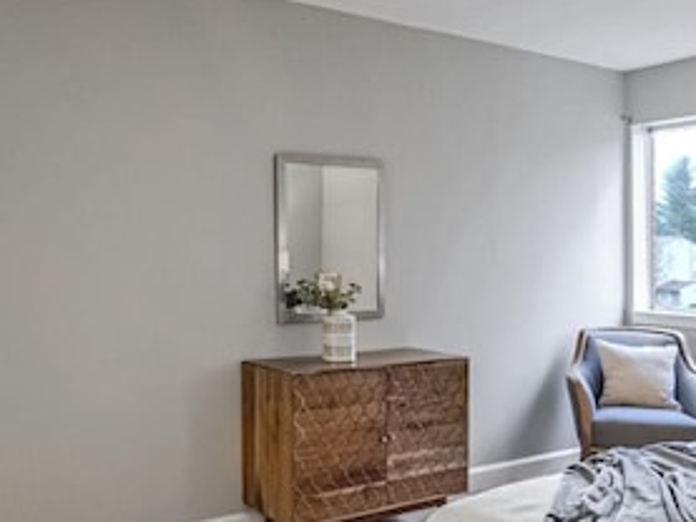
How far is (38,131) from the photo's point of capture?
3.28 meters

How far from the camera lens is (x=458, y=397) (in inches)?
160

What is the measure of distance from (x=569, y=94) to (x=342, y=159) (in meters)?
1.81

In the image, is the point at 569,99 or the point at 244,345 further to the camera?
the point at 569,99

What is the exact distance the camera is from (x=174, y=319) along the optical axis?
3.63 meters

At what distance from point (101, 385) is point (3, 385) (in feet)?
1.33

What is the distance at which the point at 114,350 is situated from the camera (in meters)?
3.46

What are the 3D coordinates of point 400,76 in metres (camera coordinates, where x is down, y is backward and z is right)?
(-0.96, -4.43, 0.26)

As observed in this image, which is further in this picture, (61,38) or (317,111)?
(317,111)

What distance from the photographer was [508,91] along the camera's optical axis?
4.92 meters

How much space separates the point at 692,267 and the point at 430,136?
76.5 inches

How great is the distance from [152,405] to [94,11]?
1682 millimetres

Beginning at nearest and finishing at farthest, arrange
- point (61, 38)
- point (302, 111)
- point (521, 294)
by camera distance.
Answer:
point (61, 38), point (302, 111), point (521, 294)

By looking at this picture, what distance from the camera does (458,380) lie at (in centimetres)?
405

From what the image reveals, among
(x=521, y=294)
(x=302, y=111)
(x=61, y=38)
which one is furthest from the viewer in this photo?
(x=521, y=294)

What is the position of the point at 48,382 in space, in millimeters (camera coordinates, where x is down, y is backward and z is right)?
(498, -3287, -1223)

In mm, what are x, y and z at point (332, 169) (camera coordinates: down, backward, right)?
(-448, -4129, -83)

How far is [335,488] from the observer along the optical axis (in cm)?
362

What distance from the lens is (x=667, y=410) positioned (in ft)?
15.1

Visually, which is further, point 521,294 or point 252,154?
point 521,294

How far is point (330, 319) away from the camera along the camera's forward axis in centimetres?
387

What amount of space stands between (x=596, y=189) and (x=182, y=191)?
2.88 metres

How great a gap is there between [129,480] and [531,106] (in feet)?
10.3
